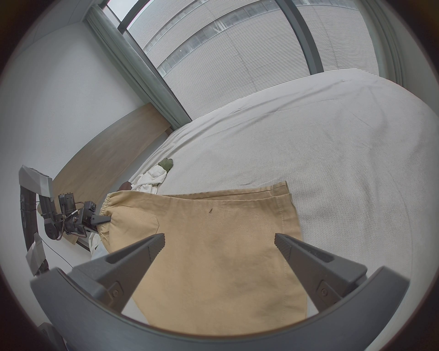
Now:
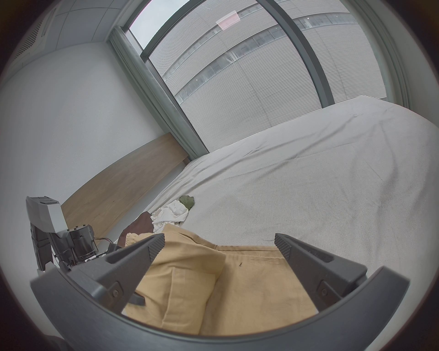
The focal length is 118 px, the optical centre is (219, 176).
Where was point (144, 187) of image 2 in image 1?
[126, 160]
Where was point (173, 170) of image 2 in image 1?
[156, 141]
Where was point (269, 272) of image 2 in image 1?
[244, 218]
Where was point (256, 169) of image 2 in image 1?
[236, 124]
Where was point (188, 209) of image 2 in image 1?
[167, 171]
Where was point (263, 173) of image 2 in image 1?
[243, 127]
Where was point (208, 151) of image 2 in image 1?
[191, 120]
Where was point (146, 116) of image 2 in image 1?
[124, 88]
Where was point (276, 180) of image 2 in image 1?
[255, 131]
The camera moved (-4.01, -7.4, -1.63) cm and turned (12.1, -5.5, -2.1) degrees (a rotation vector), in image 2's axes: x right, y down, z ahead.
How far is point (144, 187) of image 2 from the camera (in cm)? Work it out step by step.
In image 1: (126, 160)
Lens distortion: too large to triangulate
Estimated depth: about 96.5 cm
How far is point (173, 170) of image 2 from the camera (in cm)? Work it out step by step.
In image 1: (156, 141)
Lens distortion: too large to triangulate
Estimated depth: about 131.8 cm
